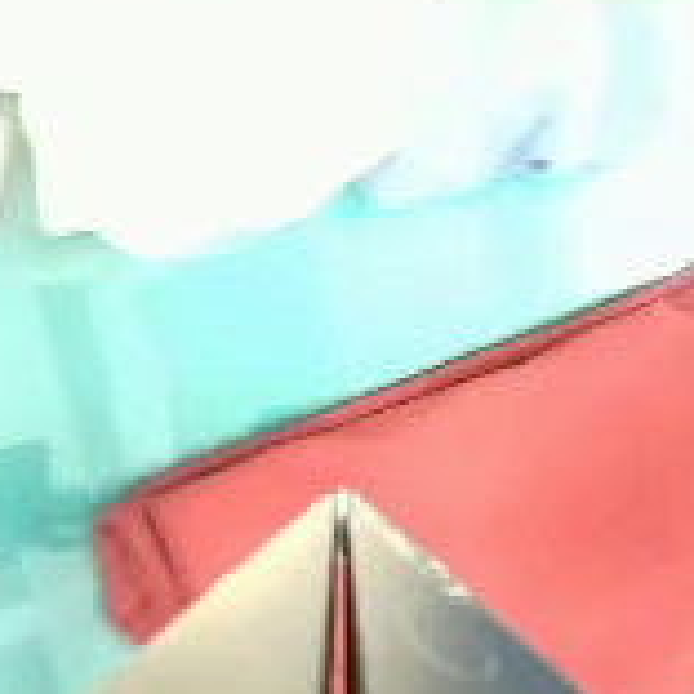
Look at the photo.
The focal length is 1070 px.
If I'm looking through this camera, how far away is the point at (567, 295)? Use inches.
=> Approximately 19.0 inches.
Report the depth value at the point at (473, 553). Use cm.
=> Approximately 44.7 centimeters.
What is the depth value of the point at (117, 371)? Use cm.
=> Approximately 41.3 centimeters.
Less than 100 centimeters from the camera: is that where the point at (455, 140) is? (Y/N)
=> Y.
